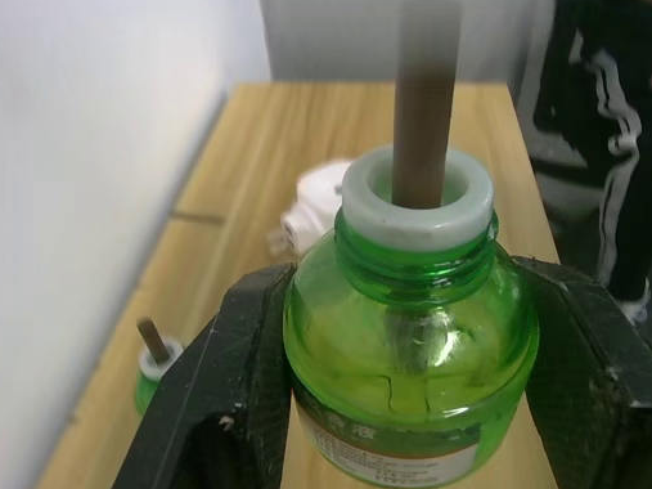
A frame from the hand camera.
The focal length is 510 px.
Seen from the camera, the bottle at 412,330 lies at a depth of 2.8 inches.
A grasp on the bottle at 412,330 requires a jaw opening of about 1.5 inches.
